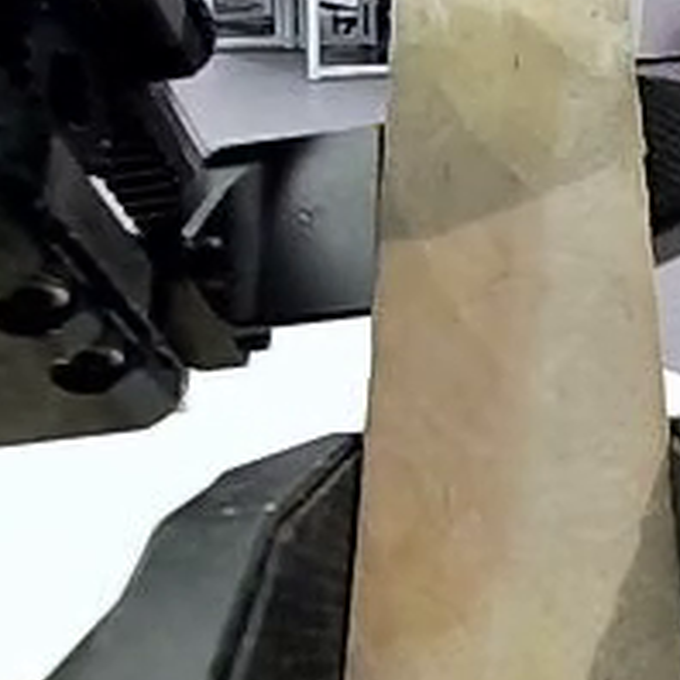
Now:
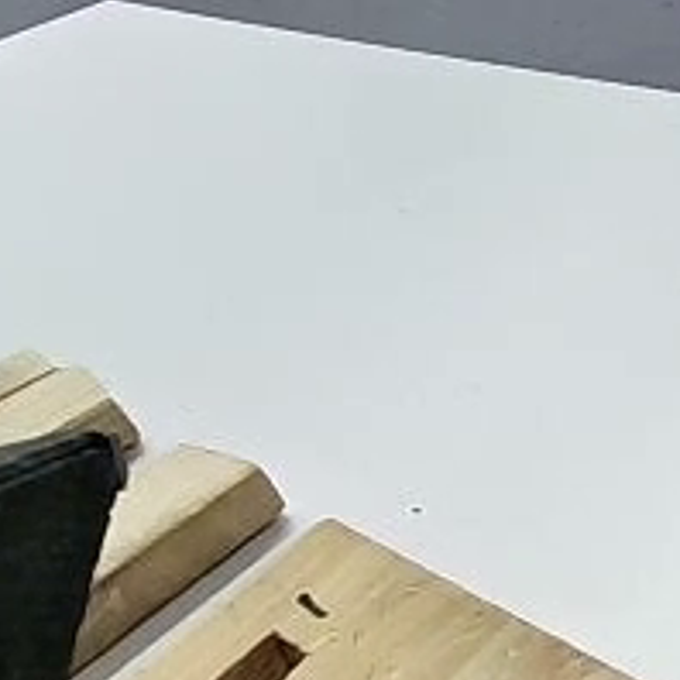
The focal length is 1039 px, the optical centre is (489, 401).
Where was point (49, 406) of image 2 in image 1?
out of view
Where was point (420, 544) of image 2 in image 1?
out of view
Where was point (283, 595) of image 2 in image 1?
out of view
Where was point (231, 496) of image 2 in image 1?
out of view
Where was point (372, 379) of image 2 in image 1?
out of view
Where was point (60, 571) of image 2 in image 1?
on the gripper
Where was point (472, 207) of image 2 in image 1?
out of view
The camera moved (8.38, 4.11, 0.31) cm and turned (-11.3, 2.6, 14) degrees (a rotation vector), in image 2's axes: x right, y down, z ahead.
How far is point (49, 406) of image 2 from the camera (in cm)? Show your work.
Match in image 1: out of view, so can't triangulate
Depth by eye ≈ 35.7 cm
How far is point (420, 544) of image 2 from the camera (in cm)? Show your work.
Match in image 1: out of view, so can't triangulate
Depth by eye ≈ 29.6 cm
